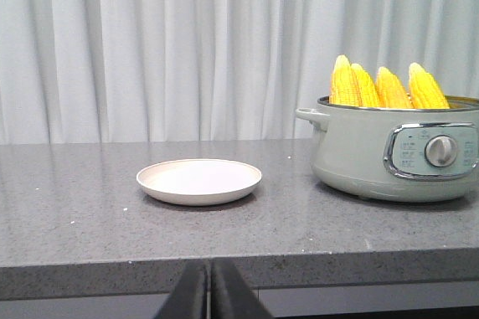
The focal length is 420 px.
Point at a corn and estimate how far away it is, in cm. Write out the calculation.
Location: (425, 91)
Edge pixels: (411, 96), (436, 82)
Apparent size = √((436 − 411)² + (96 − 82)²) = 29 px
Physical size ≈ 4.4 cm
Depth = focal length × physical size ÷ apparent size = 420 × 4.4 ÷ 29 = 63.7 cm
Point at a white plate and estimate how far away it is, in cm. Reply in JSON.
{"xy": [187, 182], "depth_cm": 67.7}
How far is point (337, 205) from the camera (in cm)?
58.6
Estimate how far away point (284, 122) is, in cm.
105.8
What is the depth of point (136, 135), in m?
1.043
